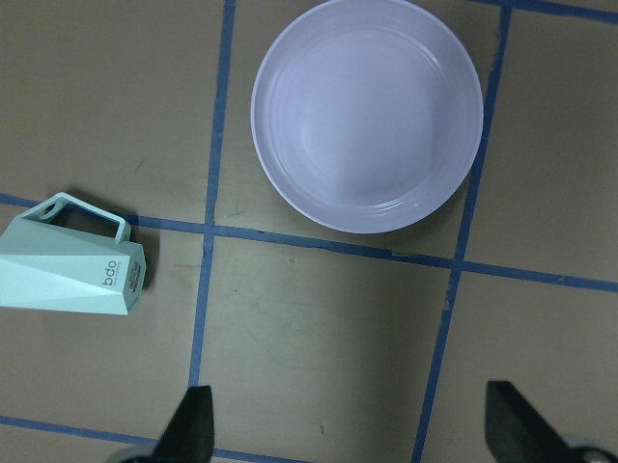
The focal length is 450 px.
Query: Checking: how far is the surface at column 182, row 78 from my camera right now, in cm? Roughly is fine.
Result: Estimated at 41 centimetres.
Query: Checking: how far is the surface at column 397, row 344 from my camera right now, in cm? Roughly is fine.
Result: Estimated at 45 centimetres.
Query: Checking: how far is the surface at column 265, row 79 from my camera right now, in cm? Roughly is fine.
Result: Estimated at 39 centimetres.
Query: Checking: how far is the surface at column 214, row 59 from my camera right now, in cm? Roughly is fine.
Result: Estimated at 40 centimetres.
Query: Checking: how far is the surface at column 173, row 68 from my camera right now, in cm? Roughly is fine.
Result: Estimated at 40 centimetres.
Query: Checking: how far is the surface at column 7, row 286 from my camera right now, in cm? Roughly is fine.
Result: Estimated at 37 centimetres.
